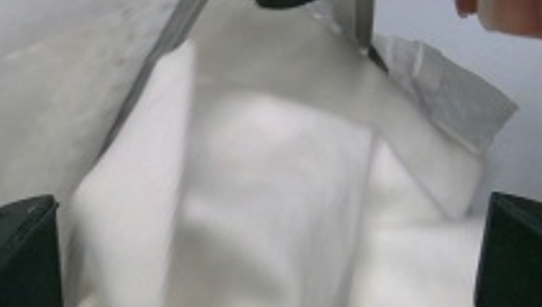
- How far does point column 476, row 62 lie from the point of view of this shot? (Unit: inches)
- About 12.2in.
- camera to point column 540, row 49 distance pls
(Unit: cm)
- About 32.2cm.
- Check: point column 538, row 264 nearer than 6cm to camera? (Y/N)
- N.
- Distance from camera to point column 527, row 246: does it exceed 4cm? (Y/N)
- Y.
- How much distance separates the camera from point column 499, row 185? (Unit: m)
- About 0.257m.
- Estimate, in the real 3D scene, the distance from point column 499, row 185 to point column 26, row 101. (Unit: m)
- About 0.222m.
